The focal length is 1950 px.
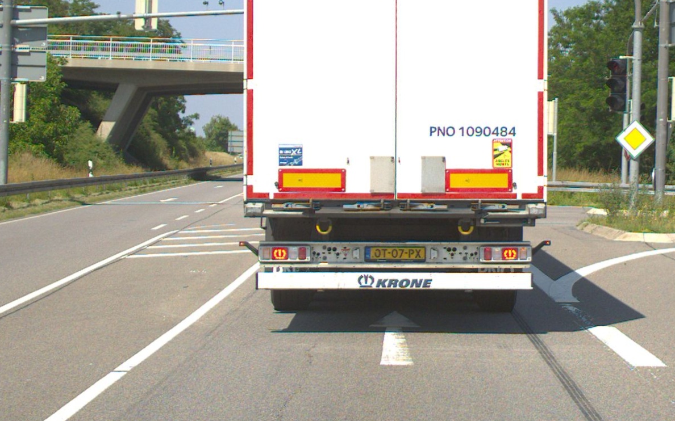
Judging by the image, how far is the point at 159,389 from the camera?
1201 centimetres

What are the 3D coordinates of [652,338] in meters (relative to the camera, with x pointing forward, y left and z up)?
(15.91, -2.58, -1.05)

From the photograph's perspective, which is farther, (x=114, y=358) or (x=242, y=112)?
(x=242, y=112)

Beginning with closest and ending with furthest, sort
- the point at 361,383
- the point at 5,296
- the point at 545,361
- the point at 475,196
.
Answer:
the point at 361,383
the point at 545,361
the point at 475,196
the point at 5,296

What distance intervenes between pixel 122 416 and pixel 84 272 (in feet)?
42.2

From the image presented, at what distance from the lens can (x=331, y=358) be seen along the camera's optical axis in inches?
558

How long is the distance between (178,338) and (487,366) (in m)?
3.00

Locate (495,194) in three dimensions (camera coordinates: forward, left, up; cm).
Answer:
(1625, -132, 14)

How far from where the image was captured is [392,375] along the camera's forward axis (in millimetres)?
13101

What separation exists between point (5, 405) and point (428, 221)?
889 centimetres

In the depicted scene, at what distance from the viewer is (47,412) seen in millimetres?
11113

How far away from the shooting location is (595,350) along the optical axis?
14948 millimetres

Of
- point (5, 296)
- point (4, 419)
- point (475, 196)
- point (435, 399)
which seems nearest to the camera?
point (4, 419)

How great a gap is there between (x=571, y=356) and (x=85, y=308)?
576cm

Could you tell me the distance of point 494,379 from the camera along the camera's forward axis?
12807 mm

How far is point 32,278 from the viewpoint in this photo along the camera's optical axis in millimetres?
22602

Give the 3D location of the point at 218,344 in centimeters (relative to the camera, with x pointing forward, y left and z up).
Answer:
(1521, 92, -103)

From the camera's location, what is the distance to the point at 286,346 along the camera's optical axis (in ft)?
51.7

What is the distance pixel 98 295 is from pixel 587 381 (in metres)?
8.24

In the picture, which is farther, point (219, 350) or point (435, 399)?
point (219, 350)

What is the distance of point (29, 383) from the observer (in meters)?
12.5

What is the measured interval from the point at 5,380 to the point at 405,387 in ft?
8.53

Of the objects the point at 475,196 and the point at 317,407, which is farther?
the point at 475,196
